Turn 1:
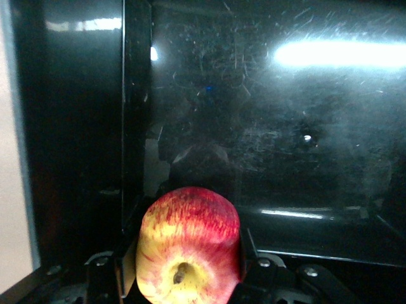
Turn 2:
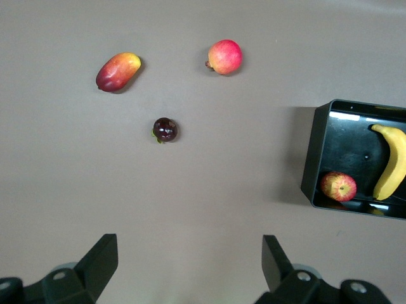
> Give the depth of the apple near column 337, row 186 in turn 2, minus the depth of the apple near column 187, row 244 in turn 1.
44.1 cm
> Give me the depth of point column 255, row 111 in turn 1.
19.1 cm
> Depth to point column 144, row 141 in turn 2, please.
65.2 cm
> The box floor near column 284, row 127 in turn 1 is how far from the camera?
19.4 cm
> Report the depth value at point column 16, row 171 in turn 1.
21.8 cm
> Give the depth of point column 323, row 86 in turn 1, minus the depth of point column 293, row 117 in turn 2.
-44.2 cm
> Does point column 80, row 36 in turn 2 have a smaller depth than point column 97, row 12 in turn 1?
nope
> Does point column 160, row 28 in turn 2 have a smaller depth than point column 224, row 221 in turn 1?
nope
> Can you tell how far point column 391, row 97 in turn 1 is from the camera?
18.3 cm
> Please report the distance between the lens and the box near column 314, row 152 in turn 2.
57.5 cm
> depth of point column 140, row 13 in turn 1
17.4 cm
